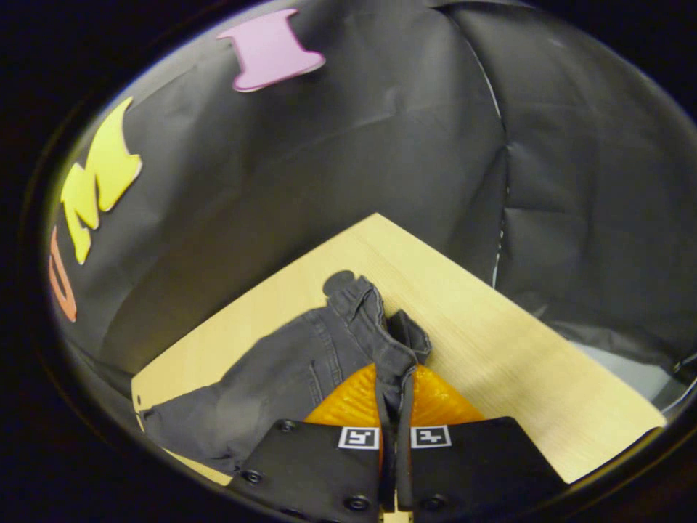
which nearer the wooden table @ (507, 364) or the point at (412, 104) = The wooden table @ (507, 364)
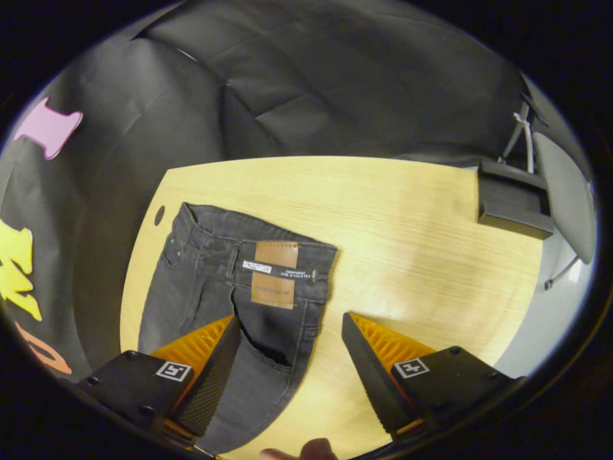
which nearer the wooden tabletop @ (422, 230) or the point at (304, 106) = The wooden tabletop @ (422, 230)
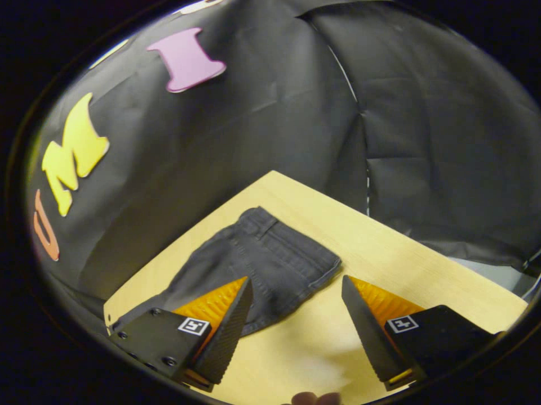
which nearer the point at (228, 179) or the point at (283, 285) = The point at (283, 285)
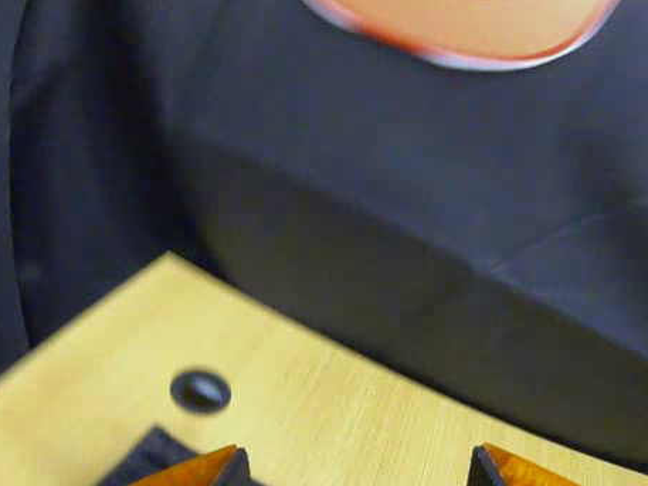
which nearer the point at (145, 184) or the point at (416, 437) = The point at (416, 437)
